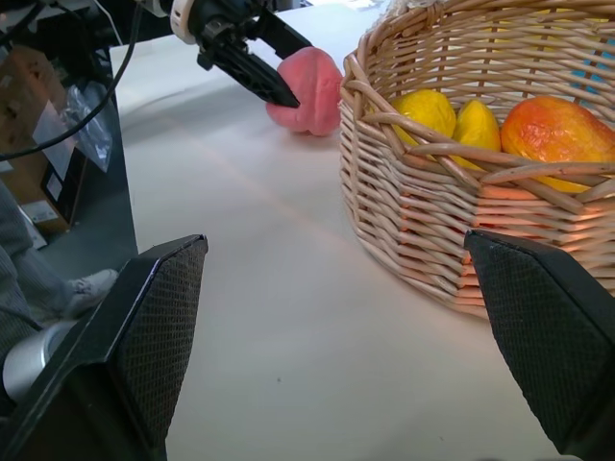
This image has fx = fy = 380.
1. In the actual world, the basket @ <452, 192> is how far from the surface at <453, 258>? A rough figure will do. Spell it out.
four centimetres
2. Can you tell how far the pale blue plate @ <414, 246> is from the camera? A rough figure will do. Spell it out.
pale blue plate not found
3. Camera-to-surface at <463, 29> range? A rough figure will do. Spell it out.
twenty-six centimetres
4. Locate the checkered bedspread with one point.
no checkered bedspread in this image
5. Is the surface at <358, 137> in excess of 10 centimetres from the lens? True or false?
true
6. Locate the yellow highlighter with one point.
not found
